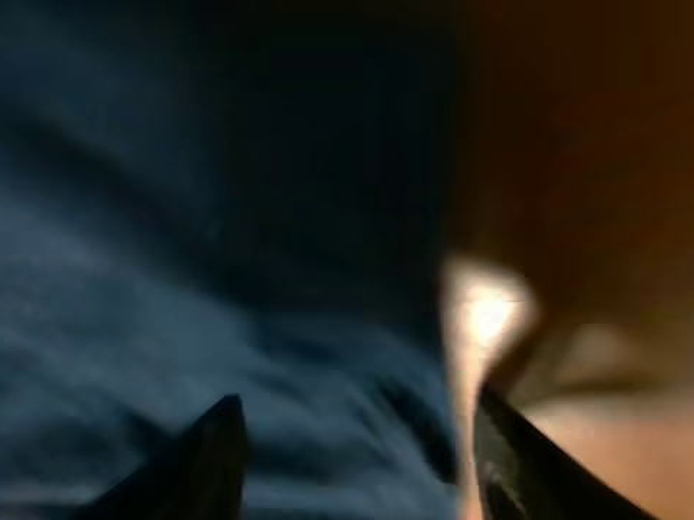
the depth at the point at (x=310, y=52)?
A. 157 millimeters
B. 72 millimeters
B
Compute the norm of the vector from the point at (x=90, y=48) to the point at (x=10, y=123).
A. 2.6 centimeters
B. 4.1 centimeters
A
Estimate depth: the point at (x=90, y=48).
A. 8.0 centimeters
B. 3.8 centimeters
A
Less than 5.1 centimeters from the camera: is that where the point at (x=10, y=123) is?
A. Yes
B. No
B
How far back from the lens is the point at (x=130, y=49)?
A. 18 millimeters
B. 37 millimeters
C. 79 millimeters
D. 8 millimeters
C
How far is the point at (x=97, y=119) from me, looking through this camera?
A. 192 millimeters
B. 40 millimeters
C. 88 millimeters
C
